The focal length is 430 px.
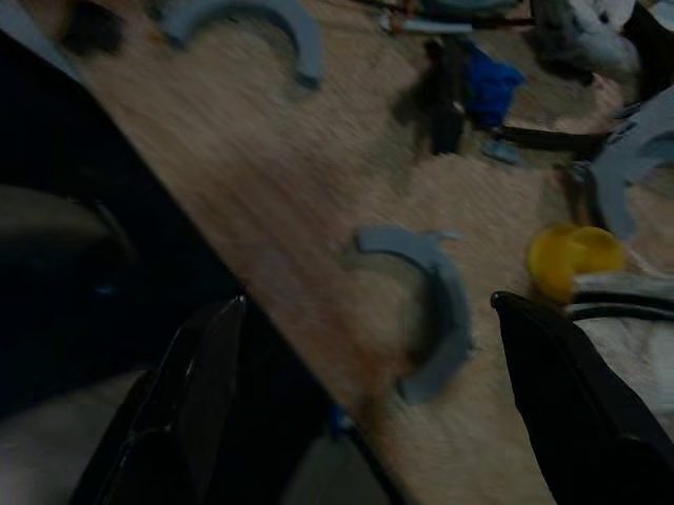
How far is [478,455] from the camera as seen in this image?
0.143m

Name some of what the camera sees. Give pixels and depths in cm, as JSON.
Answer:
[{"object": "yellow cap", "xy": [570, 258], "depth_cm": 15.6}]

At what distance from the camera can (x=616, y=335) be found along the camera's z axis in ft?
0.471

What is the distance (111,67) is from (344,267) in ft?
0.415

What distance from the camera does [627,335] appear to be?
0.143 meters

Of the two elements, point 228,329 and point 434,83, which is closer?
point 228,329

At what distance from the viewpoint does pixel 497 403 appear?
14.7 centimetres

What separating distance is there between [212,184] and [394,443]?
4.56 inches

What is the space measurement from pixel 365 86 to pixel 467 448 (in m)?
0.139

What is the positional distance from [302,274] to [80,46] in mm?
133

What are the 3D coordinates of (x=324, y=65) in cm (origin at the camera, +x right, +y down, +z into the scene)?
(-0.5, -7.3, 17.1)

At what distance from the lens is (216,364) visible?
0.087 m

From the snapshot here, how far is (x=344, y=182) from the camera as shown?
0.164 metres

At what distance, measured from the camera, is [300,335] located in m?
0.155

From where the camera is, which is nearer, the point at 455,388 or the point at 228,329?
the point at 228,329

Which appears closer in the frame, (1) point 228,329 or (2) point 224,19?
(1) point 228,329

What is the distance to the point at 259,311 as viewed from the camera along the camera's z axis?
16.5 cm

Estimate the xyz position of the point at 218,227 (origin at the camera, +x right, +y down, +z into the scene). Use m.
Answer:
(-0.046, -0.007, 0.162)
